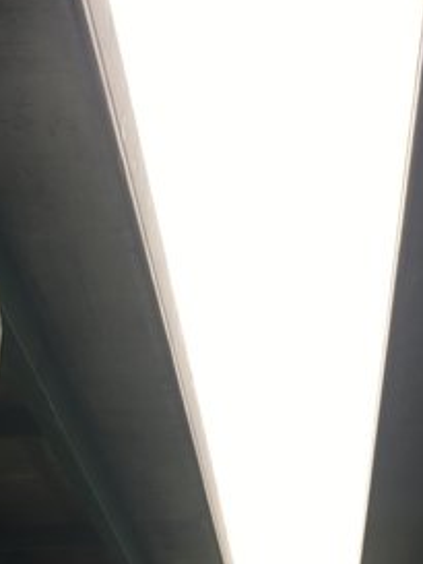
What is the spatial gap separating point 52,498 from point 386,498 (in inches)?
173

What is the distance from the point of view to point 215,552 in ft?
54.5

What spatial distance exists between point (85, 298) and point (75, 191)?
1640 mm

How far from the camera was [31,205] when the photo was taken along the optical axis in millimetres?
8579

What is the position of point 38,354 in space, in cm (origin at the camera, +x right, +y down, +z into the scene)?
(-158, 66, 1010)

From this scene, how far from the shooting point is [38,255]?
9191 millimetres

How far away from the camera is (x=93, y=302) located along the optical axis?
32.4ft

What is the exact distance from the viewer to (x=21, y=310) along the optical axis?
9513mm

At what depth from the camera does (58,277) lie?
31.2 ft

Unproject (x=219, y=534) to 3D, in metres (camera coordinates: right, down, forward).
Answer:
(0.12, 3.86, 16.64)

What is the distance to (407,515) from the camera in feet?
47.9

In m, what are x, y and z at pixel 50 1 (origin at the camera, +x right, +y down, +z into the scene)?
(-0.95, -1.66, 6.72)

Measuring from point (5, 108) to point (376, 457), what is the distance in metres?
6.98

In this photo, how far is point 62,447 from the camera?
11279 millimetres

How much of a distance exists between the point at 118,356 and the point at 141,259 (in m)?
1.86

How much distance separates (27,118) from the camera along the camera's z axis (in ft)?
25.2

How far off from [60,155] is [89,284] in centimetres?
183

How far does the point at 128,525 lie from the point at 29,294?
642 centimetres
